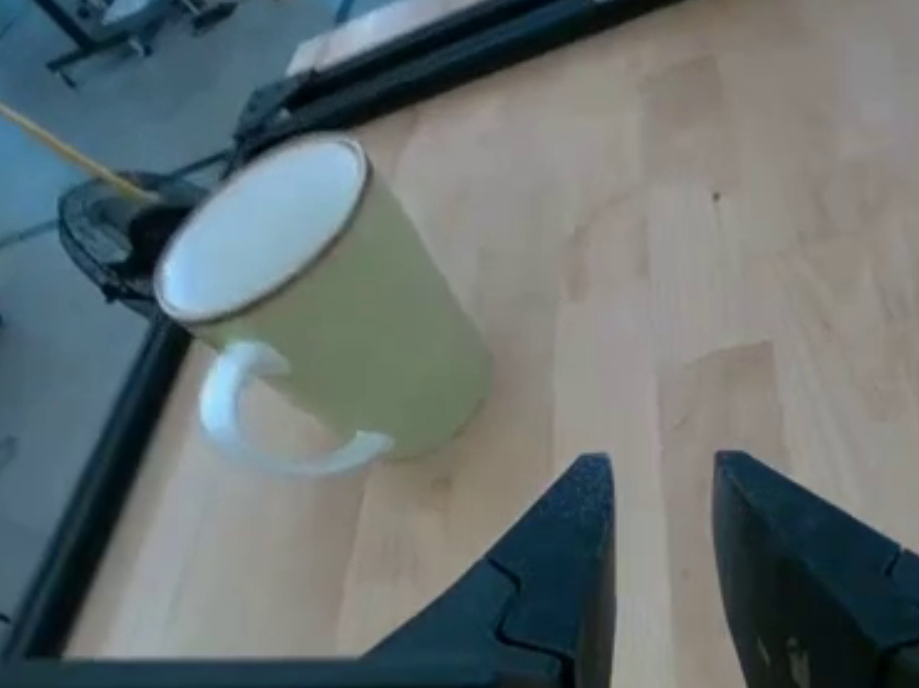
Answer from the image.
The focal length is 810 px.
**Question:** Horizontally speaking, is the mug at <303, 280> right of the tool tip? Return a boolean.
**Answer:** False

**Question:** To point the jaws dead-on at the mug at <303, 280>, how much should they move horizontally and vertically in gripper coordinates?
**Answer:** The in-plane displacement from the gripper axis to the mug at <303, 280> amounts to 10.6cm left and 2.0cm down.

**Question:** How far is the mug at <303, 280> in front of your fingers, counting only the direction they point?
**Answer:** The mug at <303, 280> lies ahead of the gripper tips, along the gripper axis, by 16.8cm.

